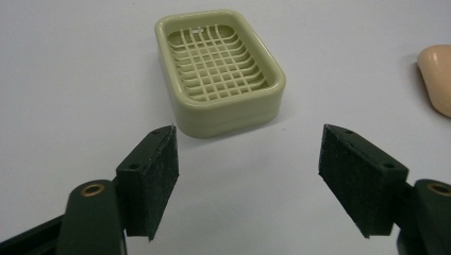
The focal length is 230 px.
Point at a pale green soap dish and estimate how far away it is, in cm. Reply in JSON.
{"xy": [226, 77], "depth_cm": 19.7}
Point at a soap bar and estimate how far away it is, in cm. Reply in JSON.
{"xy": [434, 57], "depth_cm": 21.5}
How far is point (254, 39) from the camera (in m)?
0.201
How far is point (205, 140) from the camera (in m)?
0.174
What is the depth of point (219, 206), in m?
0.145
